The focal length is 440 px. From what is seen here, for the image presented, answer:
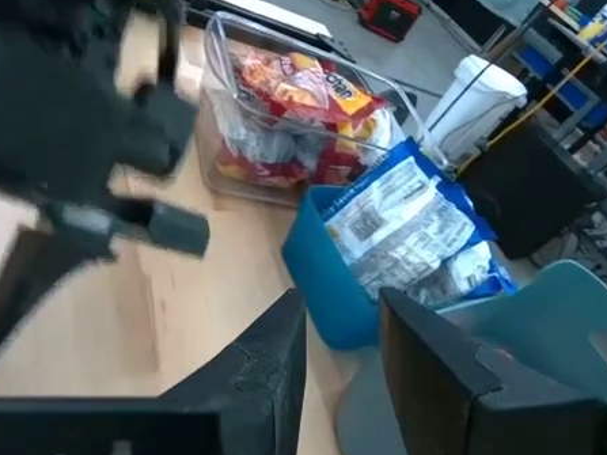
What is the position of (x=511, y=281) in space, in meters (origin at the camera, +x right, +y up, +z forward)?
(0.184, -0.048, 0.387)

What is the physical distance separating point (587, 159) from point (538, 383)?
3.11 m

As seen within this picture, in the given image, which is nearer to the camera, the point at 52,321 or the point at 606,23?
the point at 52,321

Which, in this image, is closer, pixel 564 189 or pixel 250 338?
pixel 250 338

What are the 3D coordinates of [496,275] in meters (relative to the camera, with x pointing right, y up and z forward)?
(0.167, -0.041, 0.380)

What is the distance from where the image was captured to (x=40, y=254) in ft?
0.56

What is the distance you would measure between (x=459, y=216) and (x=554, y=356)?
185mm

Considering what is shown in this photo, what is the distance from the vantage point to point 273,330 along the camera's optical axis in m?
0.08

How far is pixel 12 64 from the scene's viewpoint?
146 mm

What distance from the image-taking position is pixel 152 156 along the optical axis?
182 millimetres

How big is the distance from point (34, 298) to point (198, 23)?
0.52 m

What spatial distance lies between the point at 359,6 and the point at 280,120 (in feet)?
13.94

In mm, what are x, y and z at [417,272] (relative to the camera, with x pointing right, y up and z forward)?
(84, -33, 324)

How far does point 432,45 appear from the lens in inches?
188.94

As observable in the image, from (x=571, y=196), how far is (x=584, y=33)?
107.4 cm

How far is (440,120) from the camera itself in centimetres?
276.8

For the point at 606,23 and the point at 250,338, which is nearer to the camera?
the point at 250,338

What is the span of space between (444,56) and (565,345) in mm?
4912

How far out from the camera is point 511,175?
2307 mm

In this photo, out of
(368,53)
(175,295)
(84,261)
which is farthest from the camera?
(368,53)

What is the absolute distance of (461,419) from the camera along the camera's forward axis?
0.202ft

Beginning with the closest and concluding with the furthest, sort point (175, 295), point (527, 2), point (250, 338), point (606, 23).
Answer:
point (250, 338) < point (175, 295) < point (606, 23) < point (527, 2)

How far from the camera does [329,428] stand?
0.30m
